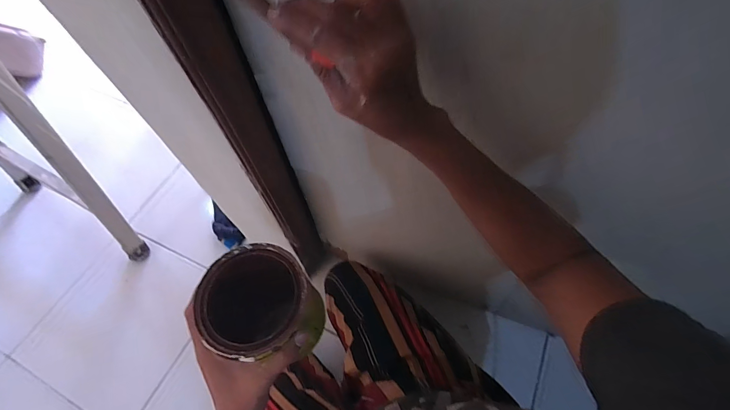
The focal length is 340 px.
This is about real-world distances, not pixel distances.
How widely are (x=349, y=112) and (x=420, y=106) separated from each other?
6.5 cm

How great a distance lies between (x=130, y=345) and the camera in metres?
0.836

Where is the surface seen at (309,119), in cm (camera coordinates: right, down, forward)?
(-7.5, -11.5, 45.4)

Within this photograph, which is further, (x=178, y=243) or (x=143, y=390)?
(x=178, y=243)

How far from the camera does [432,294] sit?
2.917ft

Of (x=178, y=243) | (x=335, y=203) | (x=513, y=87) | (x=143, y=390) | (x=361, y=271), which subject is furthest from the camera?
(x=178, y=243)

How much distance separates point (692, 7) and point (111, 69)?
22.88 inches

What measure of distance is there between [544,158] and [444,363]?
360 mm

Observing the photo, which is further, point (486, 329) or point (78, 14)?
point (486, 329)

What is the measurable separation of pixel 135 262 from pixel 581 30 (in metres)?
1.105

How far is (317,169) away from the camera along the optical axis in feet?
1.833

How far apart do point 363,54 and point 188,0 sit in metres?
0.189

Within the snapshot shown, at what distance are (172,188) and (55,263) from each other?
412 mm

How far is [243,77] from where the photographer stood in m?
0.407

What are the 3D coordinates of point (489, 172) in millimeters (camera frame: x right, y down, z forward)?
(119, -31, 324)

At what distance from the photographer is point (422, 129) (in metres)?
0.308

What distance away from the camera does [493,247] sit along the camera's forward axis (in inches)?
13.67

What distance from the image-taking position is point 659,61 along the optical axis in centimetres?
25.6

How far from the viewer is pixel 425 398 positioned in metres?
0.408

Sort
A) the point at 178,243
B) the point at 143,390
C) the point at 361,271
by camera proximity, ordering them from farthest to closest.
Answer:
the point at 178,243
the point at 143,390
the point at 361,271

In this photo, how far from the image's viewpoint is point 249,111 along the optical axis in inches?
17.52

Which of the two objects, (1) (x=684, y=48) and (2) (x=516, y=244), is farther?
(2) (x=516, y=244)

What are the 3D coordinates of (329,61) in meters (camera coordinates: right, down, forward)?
(-0.026, -0.106, 0.249)
